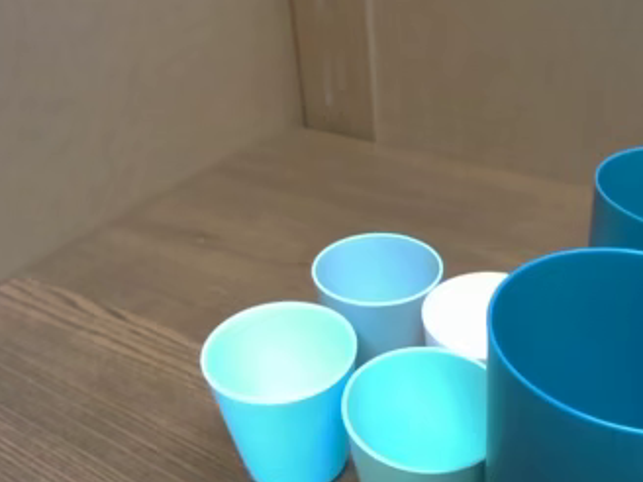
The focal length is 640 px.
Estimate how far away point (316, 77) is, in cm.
74.6
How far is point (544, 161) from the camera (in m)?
0.658
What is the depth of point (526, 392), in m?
0.178
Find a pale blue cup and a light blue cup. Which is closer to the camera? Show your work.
Pale blue cup: pixel (375, 269), depth ≈ 40.9 cm
Light blue cup: pixel (279, 349), depth ≈ 35.2 cm
Compare the depths: 35.2 < 40.9
Closer to the camera: light blue cup
